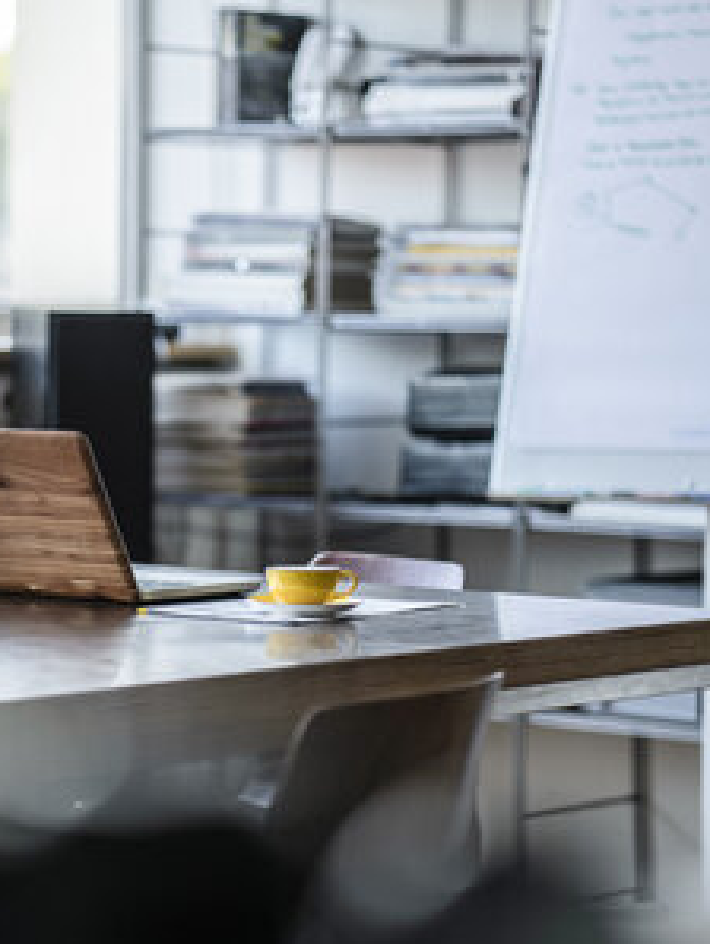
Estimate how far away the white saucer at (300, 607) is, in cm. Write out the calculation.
Endpoints: (250, 600), (361, 604)
Actual size ≈ 11.9 cm
Apparent size = √((361 − 250)² + (604 − 600)²) = 111 px
Focal length ≈ 2240 px
Depth = focal length × actual size / apparent size = 2240 × 11.9 / 111 = 240.1 cm
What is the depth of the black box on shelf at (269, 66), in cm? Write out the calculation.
Endpoints: (261, 9), (261, 122)
Actual size ≈ 23.9 cm
Apparent size = 122 − 9 = 113 px
Depth = focal length × actual size / apparent size = 2240 × 23.9 / 113 = 473.8 cm
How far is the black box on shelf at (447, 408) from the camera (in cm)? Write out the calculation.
Endpoints: (406, 404), (498, 404)
Actual size ≈ 18.5 cm
Apparent size = 498 − 406 = 92 px
Depth = focal length × actual size / apparent size = 2240 × 18.5 / 92 = 450.4 cm
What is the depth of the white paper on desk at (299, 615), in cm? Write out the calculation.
Endpoints: (145, 607), (452, 607)
Actual size ≈ 33.5 cm
Apparent size = 452 − 145 = 307 px
Depth = focal length × actual size / apparent size = 2240 × 33.5 / 307 = 244.4 cm
